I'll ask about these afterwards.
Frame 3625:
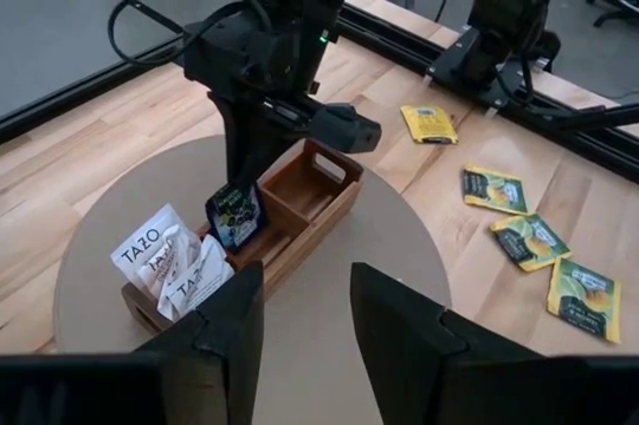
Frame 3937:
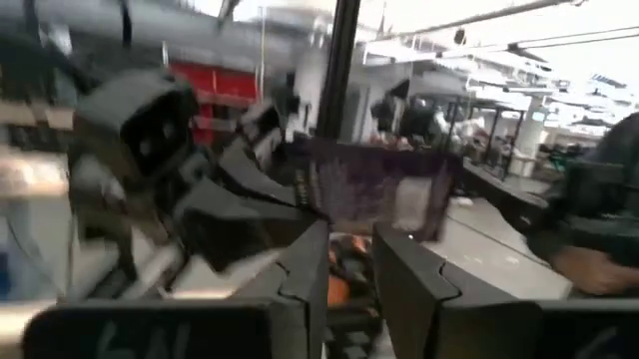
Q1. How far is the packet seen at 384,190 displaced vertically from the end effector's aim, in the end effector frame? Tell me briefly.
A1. Just 0.3cm up.

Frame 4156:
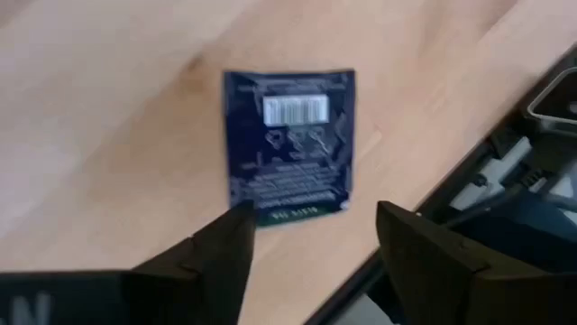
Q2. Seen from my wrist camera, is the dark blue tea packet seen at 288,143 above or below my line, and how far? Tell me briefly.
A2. The dark blue tea packet seen at 288,143 is 1.7cm up.

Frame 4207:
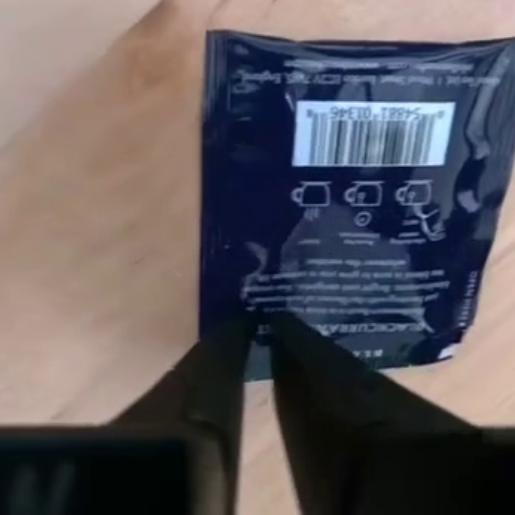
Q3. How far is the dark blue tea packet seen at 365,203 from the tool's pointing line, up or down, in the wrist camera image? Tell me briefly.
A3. Roughly 3.2cm up.

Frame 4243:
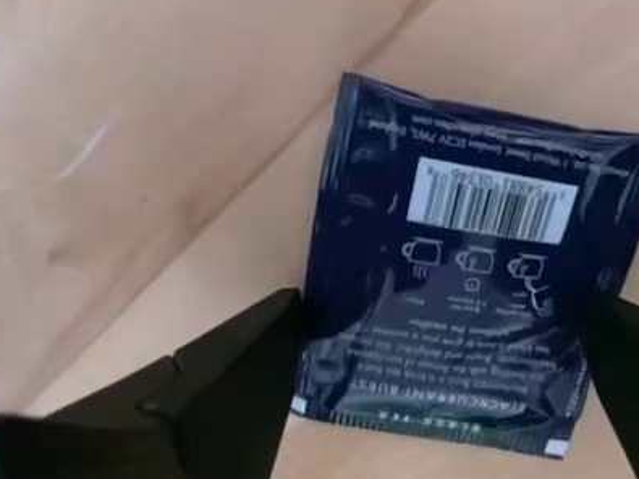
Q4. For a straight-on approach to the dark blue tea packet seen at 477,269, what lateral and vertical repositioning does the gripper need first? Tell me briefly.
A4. That's 0.5cm right and 1.5cm up.

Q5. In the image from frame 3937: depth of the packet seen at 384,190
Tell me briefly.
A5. 14.4cm, roughly.

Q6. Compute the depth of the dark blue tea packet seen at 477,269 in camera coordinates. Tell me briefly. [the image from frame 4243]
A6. Close to 9.6cm.

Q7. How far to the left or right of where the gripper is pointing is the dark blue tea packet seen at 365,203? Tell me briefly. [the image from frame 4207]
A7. My estimate is 1.9cm right.

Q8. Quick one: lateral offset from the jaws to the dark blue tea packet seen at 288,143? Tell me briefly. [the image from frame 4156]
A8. It's 1.1cm left.

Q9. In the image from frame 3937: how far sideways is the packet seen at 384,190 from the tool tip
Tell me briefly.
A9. Roughly 1.8cm right.

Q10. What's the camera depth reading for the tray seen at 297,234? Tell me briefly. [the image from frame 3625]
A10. Its depth is about 37.8cm.

